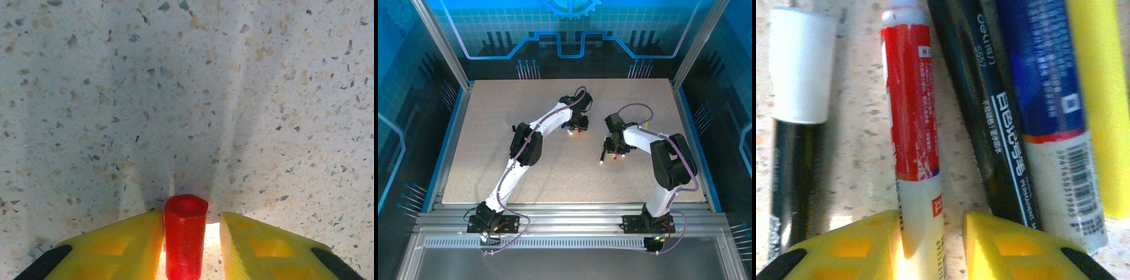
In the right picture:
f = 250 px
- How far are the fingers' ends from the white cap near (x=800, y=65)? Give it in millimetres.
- 69 millimetres.
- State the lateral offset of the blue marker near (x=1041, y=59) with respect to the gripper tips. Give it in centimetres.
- 2.9 centimetres right to line up with the blue marker near (x=1041, y=59).
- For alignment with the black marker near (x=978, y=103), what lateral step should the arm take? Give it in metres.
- 0.013 metres right or so.
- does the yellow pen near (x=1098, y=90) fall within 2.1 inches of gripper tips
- No
